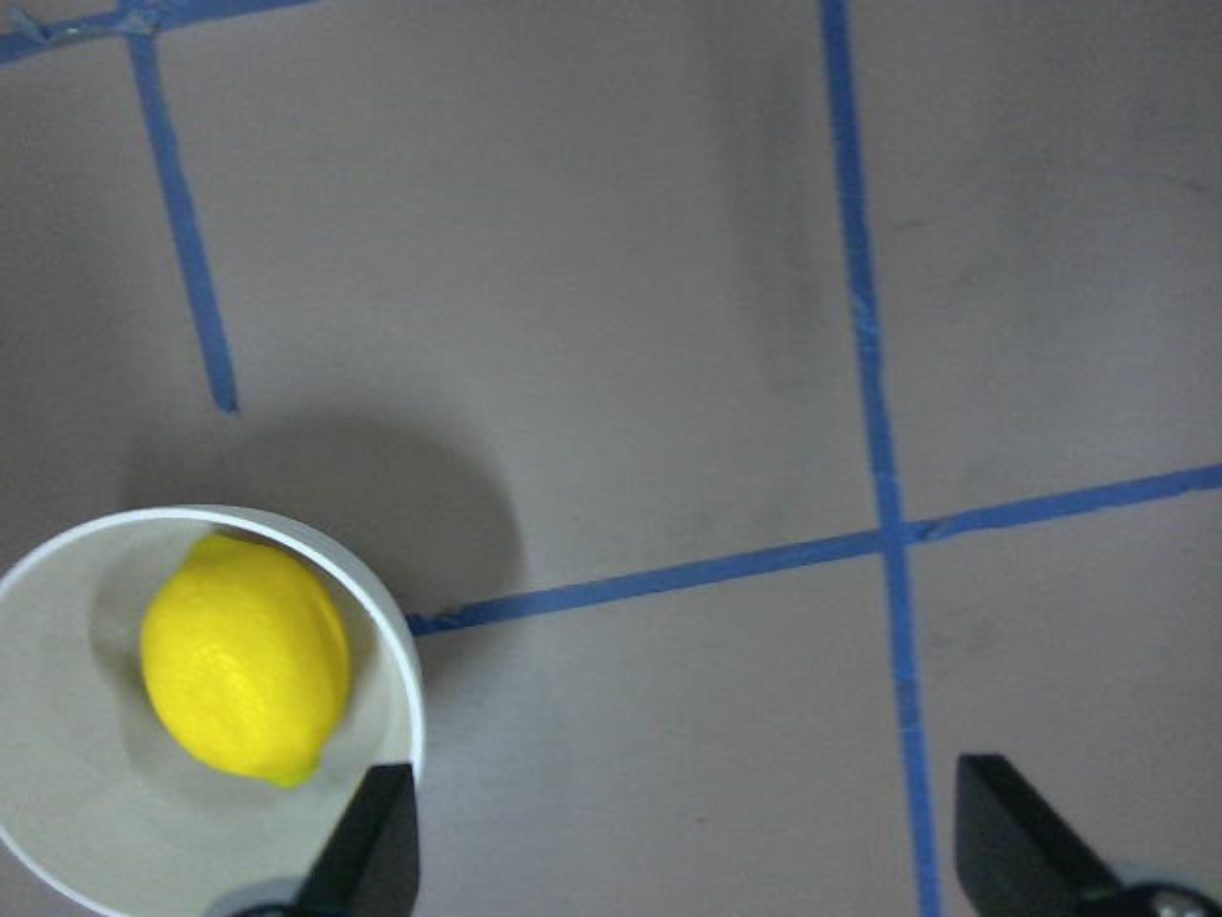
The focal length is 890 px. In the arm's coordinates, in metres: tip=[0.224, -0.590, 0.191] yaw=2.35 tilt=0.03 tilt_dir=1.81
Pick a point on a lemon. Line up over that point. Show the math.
Lemon: at (243, 644)
Going straight down, the gripper lands at: (633, 542)
Error right in the image ≈ -0.132 m
Error up in the image ≈ -0.017 m
Image right, in the arm's axes = (cos(yaw), sin(yaw)) = (cos(2.35), sin(2.35)) = (-0.703, 0.711)
Image up, in the arm's axes = (-sin(yaw), cos(yaw)) = (-0.711, -0.703)
Move = error right × image right + error up × image up = -0.132 × (-0.703, 0.711) + (-0.017) × (-0.711, -0.703) = (0.105, -0.082) m
New position = tip + move = (0.224, -0.590) + (0.105, -0.082) = (0.329, -0.672) m
Distance to move = √(0.105² + (-0.082)²) = 0.133 m
Lined up before the move (within 0.02 m)? 0.133 ≥ 0.02, so no
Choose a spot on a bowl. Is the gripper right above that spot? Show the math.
Bowl: at (142, 831)
Going straight down, the gripper lands at: (633, 542)
Error right in the image ≈ -0.185 m
Error up in the image ≈ -0.096 m
Image right, in the arm's axes = (cos(yaw), sin(yaw)) = (cos(2.35), sin(2.35)) = (-0.703, 0.711)
Image up, in the arm's axes = (-sin(yaw), cos(yaw)) = (-0.711, -0.703)
Move = error right × image right + error up × image up = -0.185 × (-0.703, 0.711) + (-0.096) × (-0.711, -0.703) = (0.198, -0.064) m
New position = tip + move = (0.224, -0.590) + (0.198, -0.064) = (0.422, -0.654) m
Distance to move = √(0.198² + (-0.064)²) = 0.208 m
Lined up (within 0.02 m)? 0.208 ≥ 0.02, so no
